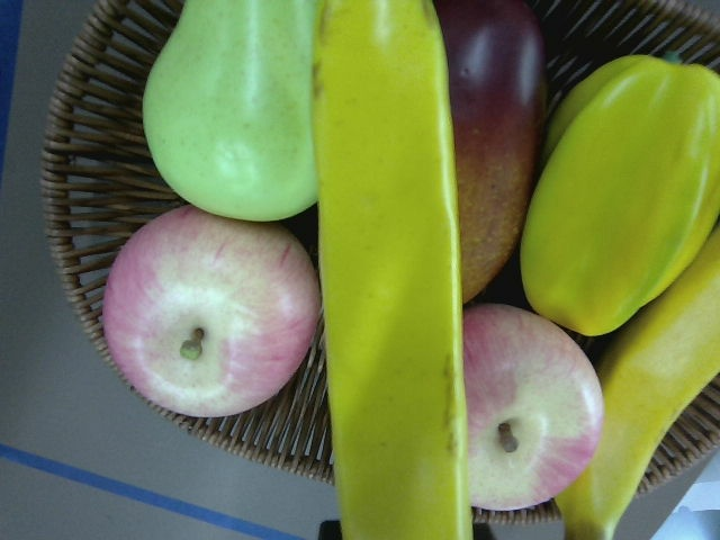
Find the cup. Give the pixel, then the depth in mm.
I can't tell, because I don't see any cup.
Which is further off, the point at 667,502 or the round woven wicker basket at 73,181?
The point at 667,502.
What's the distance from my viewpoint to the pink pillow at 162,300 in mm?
I don't see a pink pillow.
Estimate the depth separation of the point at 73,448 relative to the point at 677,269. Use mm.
Approx. 116 mm.
